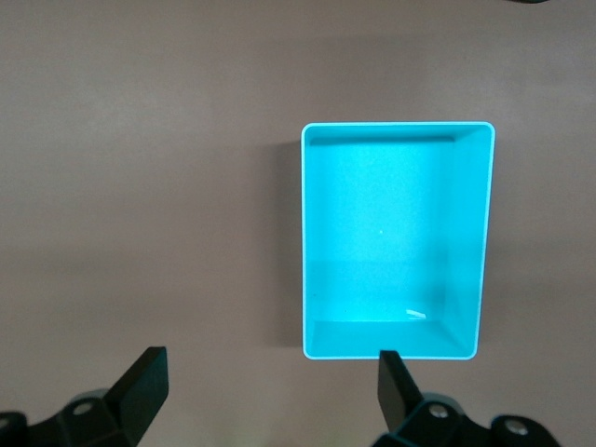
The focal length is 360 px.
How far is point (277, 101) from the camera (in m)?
0.54
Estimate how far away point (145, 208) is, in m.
0.57
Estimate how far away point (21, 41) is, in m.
0.53
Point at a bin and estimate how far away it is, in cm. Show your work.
Position in the image: (469, 139)
Endpoints: (303, 241), (486, 241)
Size in the image = 486 − 303 = 183 px
True size ≈ 25.7 cm
Depth = focal length × true size / size in the image = 360 × 25.7 / 183 = 50.6 cm
